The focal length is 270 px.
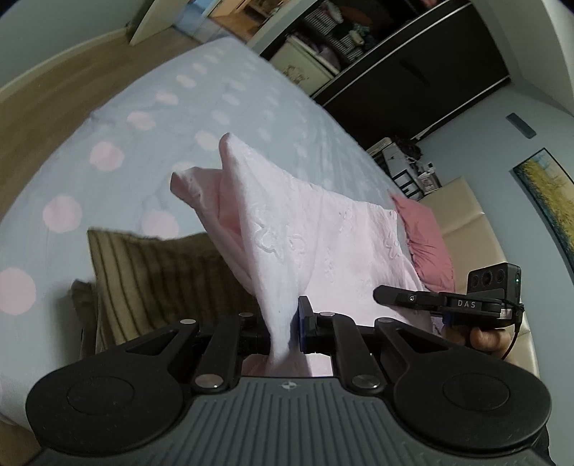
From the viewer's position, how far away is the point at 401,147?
2.303 metres

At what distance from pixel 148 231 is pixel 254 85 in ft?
2.851

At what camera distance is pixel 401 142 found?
2.343 metres

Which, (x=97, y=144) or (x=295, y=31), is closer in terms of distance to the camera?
(x=97, y=144)

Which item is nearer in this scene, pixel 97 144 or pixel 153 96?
pixel 97 144

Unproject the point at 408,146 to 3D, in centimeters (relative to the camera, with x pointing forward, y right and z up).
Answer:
(234.8, 118.2, 93.0)

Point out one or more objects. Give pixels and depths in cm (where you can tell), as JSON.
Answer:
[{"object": "dotted blue bed", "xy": [151, 118], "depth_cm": 49.8}, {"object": "pink cushion", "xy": [427, 244], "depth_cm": 145.2}, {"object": "raised pink garment", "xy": [298, 229]}, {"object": "spotted bed", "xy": [108, 118], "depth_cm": 40.9}]

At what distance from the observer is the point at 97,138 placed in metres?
0.377

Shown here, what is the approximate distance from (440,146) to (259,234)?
9.243ft

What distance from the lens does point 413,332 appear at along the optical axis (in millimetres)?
86

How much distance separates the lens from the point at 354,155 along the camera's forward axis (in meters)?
1.487

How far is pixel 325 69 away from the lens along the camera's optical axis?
2.146m

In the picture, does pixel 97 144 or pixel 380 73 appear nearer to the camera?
pixel 97 144

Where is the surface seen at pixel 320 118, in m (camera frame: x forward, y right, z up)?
(1.370, 0.173, 0.671)

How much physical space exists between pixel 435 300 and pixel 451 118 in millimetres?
2941

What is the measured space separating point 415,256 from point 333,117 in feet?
5.415

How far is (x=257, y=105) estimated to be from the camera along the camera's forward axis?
90.2 cm

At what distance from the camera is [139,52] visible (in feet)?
3.961
